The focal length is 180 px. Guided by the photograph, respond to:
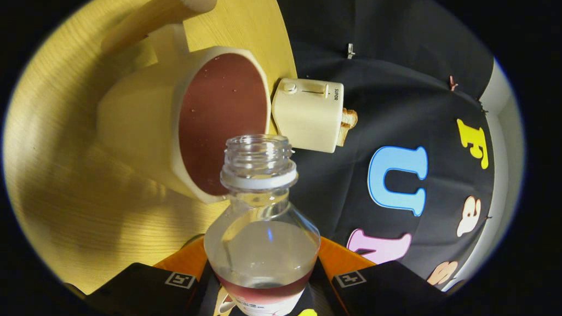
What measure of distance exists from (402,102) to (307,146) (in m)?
0.694

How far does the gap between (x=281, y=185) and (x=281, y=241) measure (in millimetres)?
34

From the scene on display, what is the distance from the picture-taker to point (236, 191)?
8.1 cm

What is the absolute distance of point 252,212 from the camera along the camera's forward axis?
84 mm

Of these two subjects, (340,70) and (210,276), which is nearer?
(210,276)

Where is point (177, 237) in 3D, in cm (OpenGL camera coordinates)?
(-13.6, -12.4, -18.9)

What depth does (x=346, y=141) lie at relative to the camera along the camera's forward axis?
0.730 meters

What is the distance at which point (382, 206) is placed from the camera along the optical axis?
0.600m

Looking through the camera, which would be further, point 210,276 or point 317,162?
point 317,162

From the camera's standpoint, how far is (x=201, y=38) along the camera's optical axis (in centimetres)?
16.1

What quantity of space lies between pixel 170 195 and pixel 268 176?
0.162 m

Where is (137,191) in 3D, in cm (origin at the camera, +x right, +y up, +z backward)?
(-13.9, -3.8, -13.2)

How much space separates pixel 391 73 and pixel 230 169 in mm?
1168

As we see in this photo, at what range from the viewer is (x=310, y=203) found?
2.168 ft

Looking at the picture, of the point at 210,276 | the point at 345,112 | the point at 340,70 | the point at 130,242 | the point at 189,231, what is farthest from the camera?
the point at 340,70

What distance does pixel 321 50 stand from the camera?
88.2cm

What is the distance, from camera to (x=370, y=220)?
58.9cm
